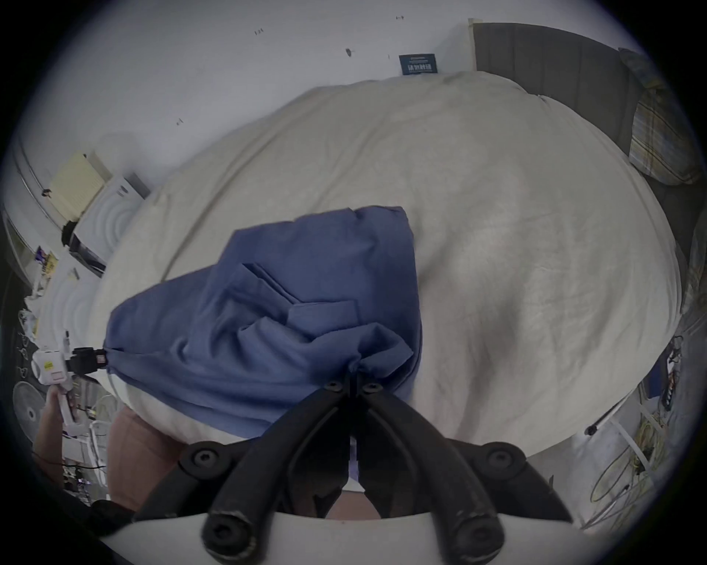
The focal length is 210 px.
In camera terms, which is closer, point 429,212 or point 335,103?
point 429,212

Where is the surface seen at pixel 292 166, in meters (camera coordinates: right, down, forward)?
(-0.097, -0.188, 0.295)

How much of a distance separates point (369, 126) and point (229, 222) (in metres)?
0.281

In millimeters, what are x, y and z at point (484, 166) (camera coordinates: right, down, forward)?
(156, -139, 194)

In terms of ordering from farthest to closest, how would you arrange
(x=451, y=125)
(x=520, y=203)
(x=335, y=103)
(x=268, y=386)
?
(x=335, y=103)
(x=451, y=125)
(x=520, y=203)
(x=268, y=386)

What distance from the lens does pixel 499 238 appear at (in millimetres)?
150

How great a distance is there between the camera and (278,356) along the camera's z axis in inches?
5.19

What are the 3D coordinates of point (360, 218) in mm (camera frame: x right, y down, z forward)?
(6, -54, 170)

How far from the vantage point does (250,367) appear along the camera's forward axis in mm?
138

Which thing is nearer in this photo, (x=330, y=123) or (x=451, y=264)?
(x=451, y=264)

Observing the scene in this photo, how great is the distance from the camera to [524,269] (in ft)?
0.432

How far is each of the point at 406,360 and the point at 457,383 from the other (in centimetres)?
3.9

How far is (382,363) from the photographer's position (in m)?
0.112

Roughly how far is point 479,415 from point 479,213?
16.9cm

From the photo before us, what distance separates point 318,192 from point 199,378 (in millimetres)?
248

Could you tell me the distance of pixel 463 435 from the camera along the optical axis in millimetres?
98

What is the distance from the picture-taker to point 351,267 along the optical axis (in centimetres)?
15.5

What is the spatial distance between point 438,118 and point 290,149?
27.6cm

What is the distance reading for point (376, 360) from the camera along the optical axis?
0.369 feet

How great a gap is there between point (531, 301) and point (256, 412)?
224 millimetres

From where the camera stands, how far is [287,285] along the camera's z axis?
16.5cm

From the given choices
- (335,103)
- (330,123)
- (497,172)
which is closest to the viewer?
(497,172)

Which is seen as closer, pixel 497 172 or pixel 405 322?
pixel 405 322
